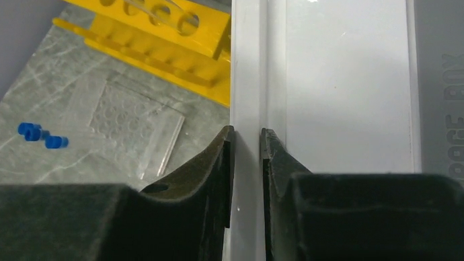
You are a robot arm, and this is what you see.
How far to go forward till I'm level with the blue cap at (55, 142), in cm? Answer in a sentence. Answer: For the fingertips to be even with the blue cap at (55, 142), the arm must advance 6.5 centimeters.
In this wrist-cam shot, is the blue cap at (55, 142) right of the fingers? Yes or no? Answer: no
